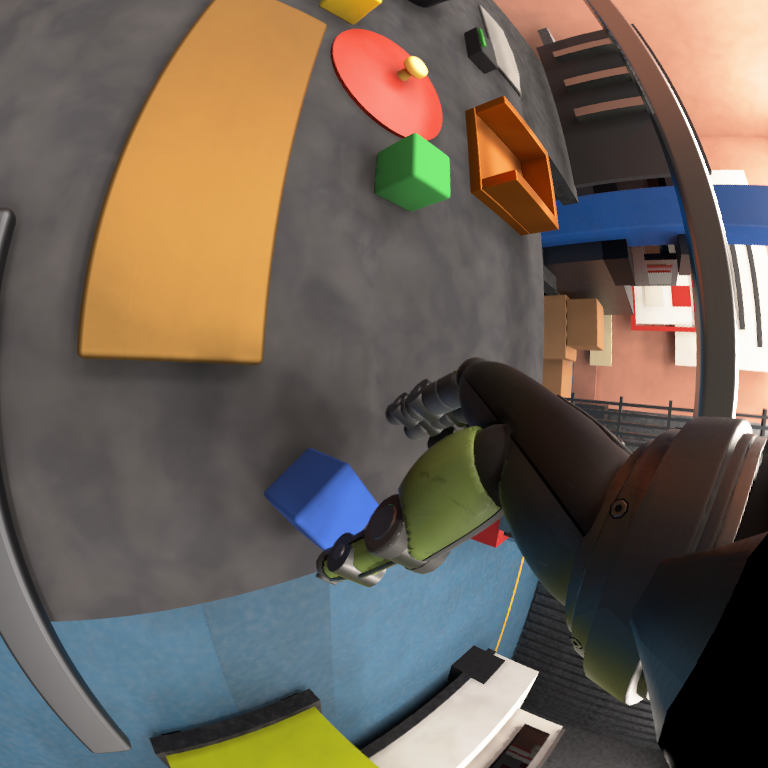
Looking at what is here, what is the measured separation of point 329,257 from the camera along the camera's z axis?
0.679 feet

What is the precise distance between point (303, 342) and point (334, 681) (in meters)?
2.143

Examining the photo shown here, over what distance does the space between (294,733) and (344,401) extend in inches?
71.94

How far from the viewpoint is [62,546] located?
9.8 cm

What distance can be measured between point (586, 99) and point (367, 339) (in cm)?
128.1

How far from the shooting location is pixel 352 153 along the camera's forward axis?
210mm

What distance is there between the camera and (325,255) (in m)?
0.205

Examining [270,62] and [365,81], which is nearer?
[270,62]

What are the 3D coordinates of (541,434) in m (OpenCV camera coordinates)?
(0.038, 0.012, 0.073)

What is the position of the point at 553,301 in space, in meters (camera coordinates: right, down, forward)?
(1.464, -0.713, 2.527)

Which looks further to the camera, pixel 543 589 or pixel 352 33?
pixel 543 589

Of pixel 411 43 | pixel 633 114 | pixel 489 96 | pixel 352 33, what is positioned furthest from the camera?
pixel 633 114

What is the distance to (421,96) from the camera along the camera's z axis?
0.796 feet

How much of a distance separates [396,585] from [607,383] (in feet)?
10.881

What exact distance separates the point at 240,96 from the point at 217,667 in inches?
67.95

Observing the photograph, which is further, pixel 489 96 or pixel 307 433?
pixel 489 96

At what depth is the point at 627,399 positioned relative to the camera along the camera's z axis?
313.8cm

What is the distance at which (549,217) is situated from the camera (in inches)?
13.67

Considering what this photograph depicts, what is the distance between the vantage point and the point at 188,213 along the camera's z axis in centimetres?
12.9

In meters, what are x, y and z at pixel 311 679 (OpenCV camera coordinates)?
(-0.395, 1.609, 1.252)

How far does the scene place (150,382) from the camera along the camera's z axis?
0.451 ft

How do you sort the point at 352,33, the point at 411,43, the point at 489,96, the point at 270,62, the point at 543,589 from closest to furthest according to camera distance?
the point at 270,62
the point at 352,33
the point at 411,43
the point at 489,96
the point at 543,589

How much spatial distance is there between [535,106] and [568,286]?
76.50 inches
